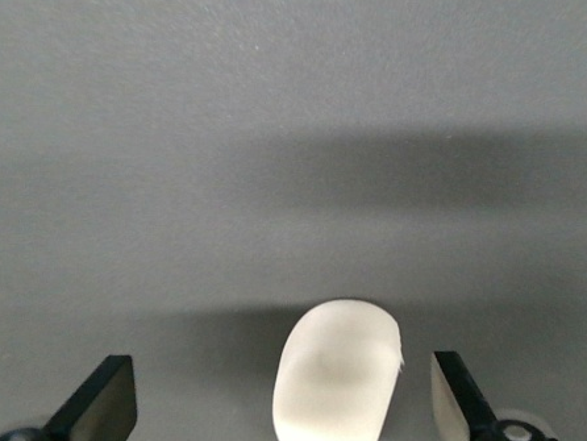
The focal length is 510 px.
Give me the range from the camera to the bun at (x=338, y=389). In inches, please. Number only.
7.4
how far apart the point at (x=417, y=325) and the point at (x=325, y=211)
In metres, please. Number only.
0.061
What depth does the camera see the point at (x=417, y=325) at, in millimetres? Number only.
208
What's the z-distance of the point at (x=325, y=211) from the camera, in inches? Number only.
7.8
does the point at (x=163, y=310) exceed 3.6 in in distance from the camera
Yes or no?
Yes.
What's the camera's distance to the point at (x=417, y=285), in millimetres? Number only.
203
